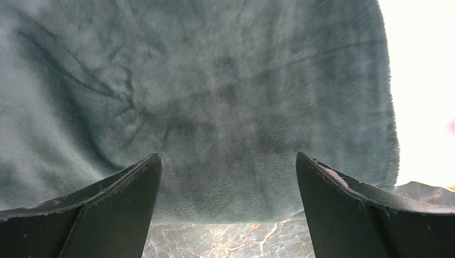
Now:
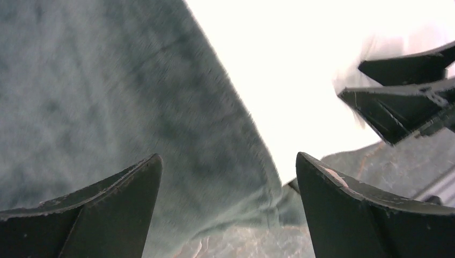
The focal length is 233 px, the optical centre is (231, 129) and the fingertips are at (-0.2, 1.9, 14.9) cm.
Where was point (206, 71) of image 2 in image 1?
[381, 71]
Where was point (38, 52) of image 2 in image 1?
[236, 17]
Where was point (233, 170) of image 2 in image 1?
[371, 157]
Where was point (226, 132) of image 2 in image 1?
[377, 124]
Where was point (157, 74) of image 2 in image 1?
[345, 61]
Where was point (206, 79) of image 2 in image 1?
[378, 77]
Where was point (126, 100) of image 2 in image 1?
[308, 74]
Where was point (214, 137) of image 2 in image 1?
[368, 124]
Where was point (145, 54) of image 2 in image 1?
[340, 43]
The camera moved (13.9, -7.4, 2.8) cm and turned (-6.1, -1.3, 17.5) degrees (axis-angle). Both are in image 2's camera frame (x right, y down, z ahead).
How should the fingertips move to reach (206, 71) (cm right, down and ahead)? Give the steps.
In image 1: (381, 71)
Lens distortion: small
With the camera's turn undone = (381, 71) rotated by (6.1, 1.3, -17.5) degrees = (365, -3)
Disparity in x = 365 - 206 = 159 px
Pixels from centre = 365 - 231 = 134 px
Depth = (focal length · move right - pixels from centre · move ahead) / disparity = (233 · 13.9 - 134 · 2.8) / 159 = (3238.7 - 375.2) / 159 = 2863.5 / 159 = 18.0 cm
Right of the camera = (x - centre x) · depth / focal length = (206 - 231) · 18.0 / 233 = -1.9 cm
Down from the camera = (y - centre y) · depth / focal length = (71 - 129) · 18.0 / 233 = -4.5 cm
From the fingertips = (right, down, depth) - fingertips = (-1.9, -4.5, 18.0) - (-0.2, 1.9, 14.9) = (-1.7, -6.4, 3.1) cm
Between the fingers? no
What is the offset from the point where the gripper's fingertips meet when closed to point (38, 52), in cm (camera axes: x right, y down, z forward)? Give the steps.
In image 1: (236, 17)
Lens distortion: small
With the camera's turn undone = (236, 17) rotated by (6.1, 1.3, -17.5) degrees = (202, -12)
Disparity in x = 202 - 38 = 164 px
Pixels from centre = 202 - 231 = -29 px
Depth = (focal length · move right - pixels from centre · move ahead) / disparity = (233 · 13.9 - (-29) · 2.8) / 164 = (3238.7 - (-81.2)) / 164 = 3319.9 / 164 = 20.2 cm
Right of the camera ≈ -16.9 cm
Down from the camera ≈ -6.7 cm
From the fingertips = (right, down, depth) - fingertips = (-16.9, -6.7, 20.2) - (-0.2, 1.9, 14.9) = (-16.7, -8.6, 5.3) cm
Between the fingers? no
